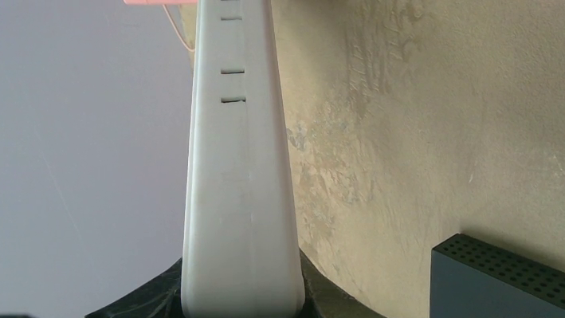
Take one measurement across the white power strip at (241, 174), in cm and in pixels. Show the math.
Real size ≈ 3.0 cm
Opposite edges: (188, 174), (290, 174)
Size in the image = 290 − 188 = 102 px
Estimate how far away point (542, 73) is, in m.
0.141
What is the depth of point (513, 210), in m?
0.170
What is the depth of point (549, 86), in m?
0.140
